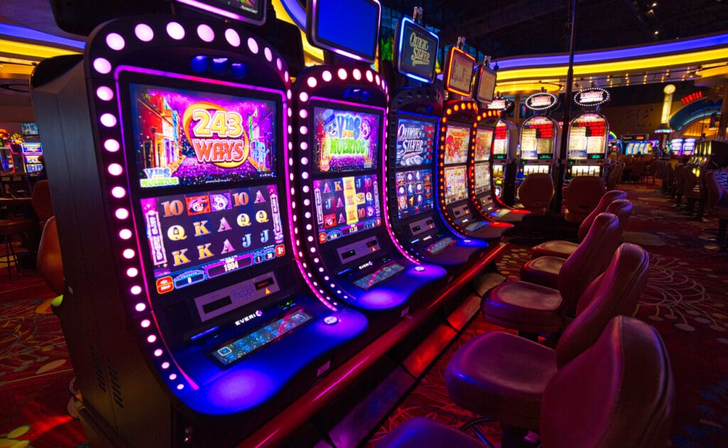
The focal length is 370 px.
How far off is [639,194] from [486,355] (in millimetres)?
13819

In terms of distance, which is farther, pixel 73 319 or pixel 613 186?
pixel 613 186

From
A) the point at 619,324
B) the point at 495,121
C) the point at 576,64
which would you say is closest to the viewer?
the point at 619,324

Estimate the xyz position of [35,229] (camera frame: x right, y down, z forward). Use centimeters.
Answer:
(-453, 7, 516)

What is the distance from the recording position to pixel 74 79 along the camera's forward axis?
1.17m

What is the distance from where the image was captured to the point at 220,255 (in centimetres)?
156

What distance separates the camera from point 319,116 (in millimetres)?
2041

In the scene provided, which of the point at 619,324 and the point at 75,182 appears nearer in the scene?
the point at 619,324

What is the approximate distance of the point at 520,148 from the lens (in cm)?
769

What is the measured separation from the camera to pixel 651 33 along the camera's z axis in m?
13.8

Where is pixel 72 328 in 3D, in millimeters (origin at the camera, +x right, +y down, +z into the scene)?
(-1294, 463, 1661)

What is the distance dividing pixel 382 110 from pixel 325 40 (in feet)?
1.99

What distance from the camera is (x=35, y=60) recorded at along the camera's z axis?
25.1 ft

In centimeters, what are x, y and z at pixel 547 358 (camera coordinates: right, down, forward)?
(83, 61, 169)

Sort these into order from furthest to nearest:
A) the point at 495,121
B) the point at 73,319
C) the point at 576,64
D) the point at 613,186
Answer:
the point at 576,64, the point at 613,186, the point at 495,121, the point at 73,319

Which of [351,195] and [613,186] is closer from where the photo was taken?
[351,195]

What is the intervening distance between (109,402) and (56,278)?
1.18 m

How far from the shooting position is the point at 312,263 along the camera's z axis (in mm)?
1982

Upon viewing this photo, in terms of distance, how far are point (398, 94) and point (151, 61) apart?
5.90 ft

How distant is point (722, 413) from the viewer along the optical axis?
223 cm

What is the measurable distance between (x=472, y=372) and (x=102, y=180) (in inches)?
59.4

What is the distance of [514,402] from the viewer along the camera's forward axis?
139 centimetres

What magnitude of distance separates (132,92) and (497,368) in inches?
67.7
